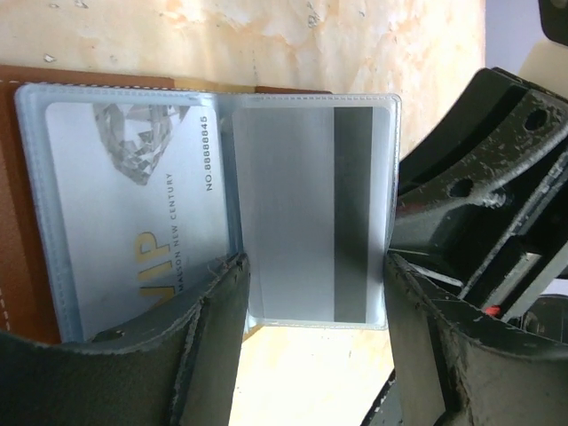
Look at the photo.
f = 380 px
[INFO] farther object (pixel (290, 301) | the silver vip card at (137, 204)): pixel (290, 301)
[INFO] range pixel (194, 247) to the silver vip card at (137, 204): 2.5cm
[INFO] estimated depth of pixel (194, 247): 13.0cm
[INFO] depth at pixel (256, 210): 14.0cm
